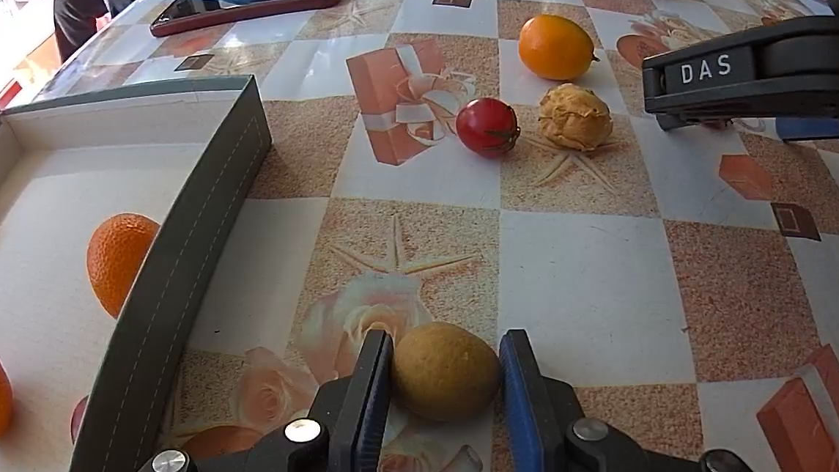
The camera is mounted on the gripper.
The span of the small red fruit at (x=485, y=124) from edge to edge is 25 millimetres.
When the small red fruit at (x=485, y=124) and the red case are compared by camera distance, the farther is the red case.
